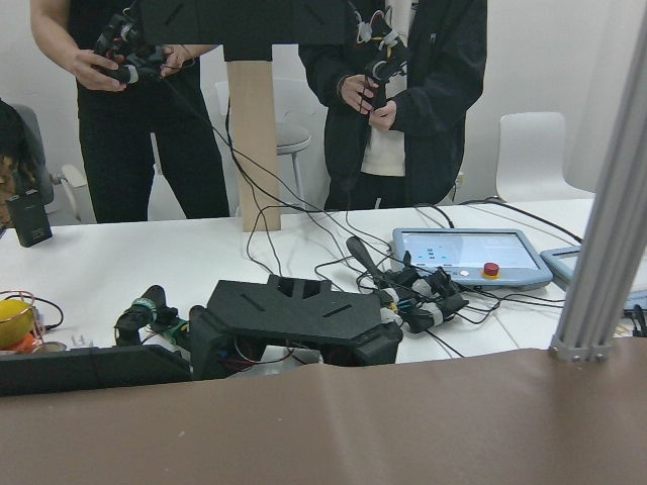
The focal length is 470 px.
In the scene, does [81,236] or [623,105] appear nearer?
[623,105]

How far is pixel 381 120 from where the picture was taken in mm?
1268

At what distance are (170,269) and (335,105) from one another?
700mm

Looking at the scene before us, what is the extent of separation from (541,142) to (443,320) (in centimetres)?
157.9

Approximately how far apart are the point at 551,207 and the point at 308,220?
0.659 m

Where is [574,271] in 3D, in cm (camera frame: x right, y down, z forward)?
(29.9, 3.1, 56.0)

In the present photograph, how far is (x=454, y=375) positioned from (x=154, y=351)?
1.200 feet

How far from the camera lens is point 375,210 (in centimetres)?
125.4

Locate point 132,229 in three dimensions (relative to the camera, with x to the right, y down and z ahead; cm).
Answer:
(-47.2, -3.8, 116.2)

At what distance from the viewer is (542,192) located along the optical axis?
6.947 ft

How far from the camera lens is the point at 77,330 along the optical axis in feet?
2.682

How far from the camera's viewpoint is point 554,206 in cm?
128.0

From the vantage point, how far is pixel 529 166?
6.943 feet

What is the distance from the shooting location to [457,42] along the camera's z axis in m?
1.231

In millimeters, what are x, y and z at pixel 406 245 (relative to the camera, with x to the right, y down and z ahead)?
(182, 0, 1035)

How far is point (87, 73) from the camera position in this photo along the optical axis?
1.089 meters

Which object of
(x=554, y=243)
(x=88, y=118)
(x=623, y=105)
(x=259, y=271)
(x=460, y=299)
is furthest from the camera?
(x=88, y=118)

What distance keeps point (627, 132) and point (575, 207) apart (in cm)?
89.2

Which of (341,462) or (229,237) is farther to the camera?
(229,237)

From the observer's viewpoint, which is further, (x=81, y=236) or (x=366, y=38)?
(x=81, y=236)

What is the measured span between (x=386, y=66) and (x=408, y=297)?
0.540m

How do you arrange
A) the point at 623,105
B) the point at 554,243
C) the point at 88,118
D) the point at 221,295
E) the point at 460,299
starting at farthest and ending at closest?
1. the point at 88,118
2. the point at 554,243
3. the point at 460,299
4. the point at 221,295
5. the point at 623,105

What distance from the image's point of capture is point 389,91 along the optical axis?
4.342ft
